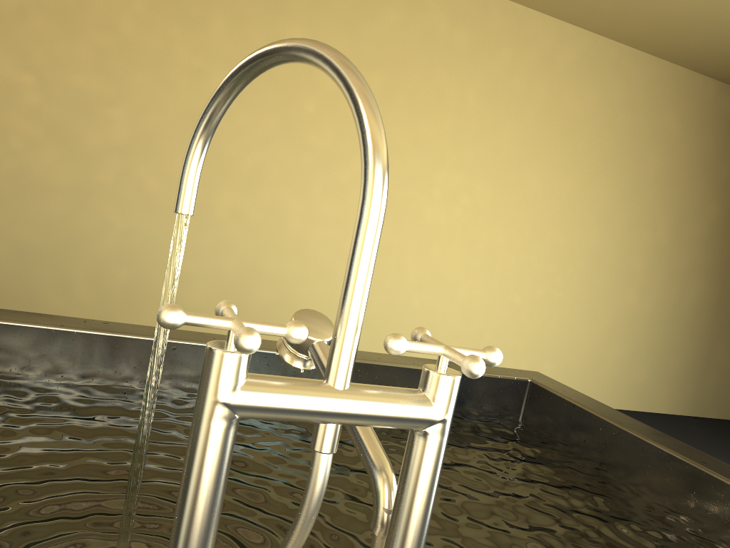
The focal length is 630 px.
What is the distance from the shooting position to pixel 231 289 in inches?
148

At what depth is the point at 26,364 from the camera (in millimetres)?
1225

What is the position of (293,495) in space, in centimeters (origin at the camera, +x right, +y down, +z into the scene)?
(-11, 36, 98)

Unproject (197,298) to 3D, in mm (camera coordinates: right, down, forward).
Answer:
(-977, 200, 3694)

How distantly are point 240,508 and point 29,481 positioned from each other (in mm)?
288

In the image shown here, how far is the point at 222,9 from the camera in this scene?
11.5 feet

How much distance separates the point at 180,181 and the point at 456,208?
372cm

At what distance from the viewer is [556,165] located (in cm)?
446

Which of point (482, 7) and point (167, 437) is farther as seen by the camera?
point (482, 7)

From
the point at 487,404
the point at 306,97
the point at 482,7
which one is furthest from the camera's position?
the point at 482,7

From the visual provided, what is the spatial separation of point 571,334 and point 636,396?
0.89 meters

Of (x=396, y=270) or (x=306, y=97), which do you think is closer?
(x=306, y=97)

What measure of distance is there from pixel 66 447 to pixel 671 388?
5183mm

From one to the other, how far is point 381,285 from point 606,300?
1.87 m

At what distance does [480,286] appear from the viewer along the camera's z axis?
4377 mm

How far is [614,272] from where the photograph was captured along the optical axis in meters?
4.79

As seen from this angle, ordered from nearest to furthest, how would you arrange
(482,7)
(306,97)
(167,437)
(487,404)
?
(167,437) → (487,404) → (306,97) → (482,7)

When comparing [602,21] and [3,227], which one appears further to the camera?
[602,21]

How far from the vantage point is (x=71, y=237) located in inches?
134

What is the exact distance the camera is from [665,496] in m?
1.24

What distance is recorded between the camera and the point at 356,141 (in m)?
3.91

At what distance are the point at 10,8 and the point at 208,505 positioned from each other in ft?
11.5

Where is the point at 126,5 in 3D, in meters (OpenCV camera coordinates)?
(-1.26, -1.37, 3.34)
